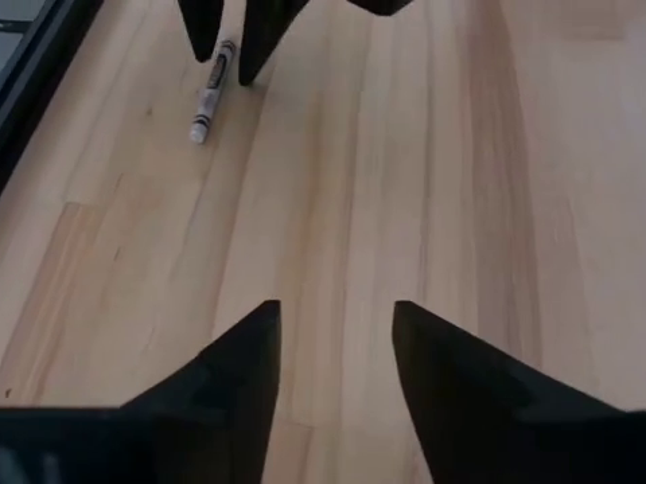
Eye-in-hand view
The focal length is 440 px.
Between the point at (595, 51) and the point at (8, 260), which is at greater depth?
point at (595, 51)
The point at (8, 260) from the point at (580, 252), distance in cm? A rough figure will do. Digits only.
27
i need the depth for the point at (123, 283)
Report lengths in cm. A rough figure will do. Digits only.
20
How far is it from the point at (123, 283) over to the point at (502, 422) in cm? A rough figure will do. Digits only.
18
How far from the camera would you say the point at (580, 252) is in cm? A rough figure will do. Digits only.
20
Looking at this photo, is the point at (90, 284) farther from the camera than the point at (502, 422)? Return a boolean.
true
